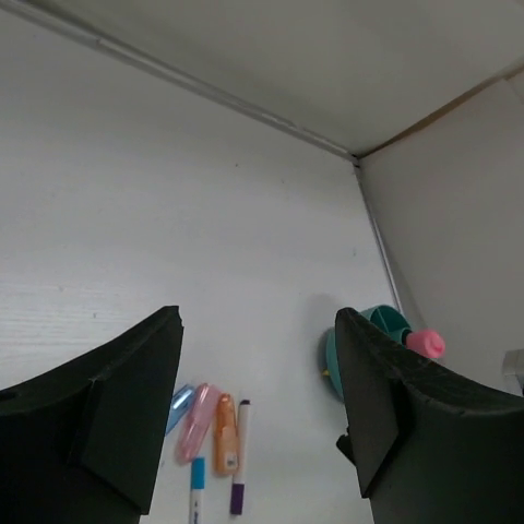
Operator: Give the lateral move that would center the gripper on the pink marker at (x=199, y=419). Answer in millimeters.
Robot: 73 millimeters left
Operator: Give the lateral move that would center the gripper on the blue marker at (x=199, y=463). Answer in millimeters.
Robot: 72 millimeters left
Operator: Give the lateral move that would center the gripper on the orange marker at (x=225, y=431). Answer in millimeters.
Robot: 47 millimeters left
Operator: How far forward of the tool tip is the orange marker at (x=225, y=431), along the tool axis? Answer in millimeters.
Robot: 75 millimeters
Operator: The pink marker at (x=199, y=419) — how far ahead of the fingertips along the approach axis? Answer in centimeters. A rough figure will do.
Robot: 8 centimeters
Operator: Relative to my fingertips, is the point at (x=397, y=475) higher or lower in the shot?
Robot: lower
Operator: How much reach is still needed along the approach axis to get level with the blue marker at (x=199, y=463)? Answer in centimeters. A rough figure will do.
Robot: 4 centimeters
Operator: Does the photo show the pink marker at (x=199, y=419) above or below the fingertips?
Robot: below
